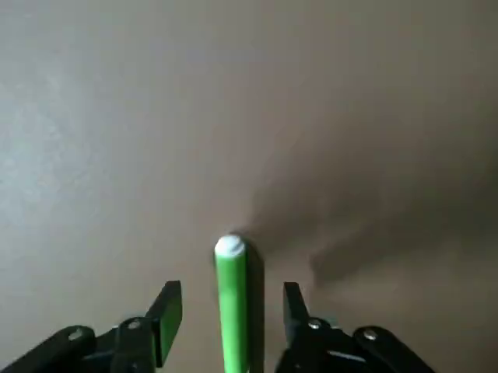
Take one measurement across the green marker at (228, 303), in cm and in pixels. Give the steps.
Real span ≈ 1.5 cm
Endpoints: (219, 304), (245, 303)
Span in the image = √((245 − 219)² + (304 − 303)²) = 26 px
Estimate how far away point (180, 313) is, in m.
0.144
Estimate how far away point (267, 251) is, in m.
0.164
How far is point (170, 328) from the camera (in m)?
0.127
